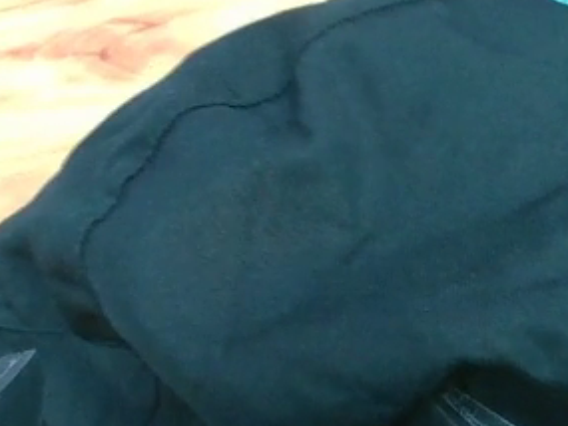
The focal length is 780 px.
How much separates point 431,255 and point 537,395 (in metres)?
0.030

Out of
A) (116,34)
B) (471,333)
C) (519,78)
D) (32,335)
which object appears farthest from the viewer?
(116,34)

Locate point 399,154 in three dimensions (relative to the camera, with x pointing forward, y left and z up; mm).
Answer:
(146, -21, 10)

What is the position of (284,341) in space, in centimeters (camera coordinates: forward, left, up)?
(13.4, 0.0, -2.2)

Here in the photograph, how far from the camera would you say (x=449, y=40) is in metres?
0.160

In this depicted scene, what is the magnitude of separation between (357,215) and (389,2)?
0.051m

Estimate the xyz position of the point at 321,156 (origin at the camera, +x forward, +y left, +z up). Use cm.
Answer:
(14.4, -0.7, 1.0)

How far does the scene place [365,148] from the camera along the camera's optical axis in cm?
14.6

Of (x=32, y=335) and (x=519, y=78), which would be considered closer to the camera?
(x=519, y=78)

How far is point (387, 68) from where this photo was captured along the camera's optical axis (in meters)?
0.156

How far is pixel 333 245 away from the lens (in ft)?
0.453

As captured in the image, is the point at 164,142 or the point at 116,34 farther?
the point at 116,34

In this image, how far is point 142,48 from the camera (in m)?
0.539

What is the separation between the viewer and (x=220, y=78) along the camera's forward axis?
0.535 ft

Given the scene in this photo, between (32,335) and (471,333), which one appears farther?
(32,335)

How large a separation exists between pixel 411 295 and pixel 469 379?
17 mm

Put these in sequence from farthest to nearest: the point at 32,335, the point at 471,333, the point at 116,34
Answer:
the point at 116,34 → the point at 32,335 → the point at 471,333

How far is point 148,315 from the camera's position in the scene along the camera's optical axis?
137 millimetres

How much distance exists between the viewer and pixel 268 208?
14.1 cm

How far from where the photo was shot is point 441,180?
0.144 meters
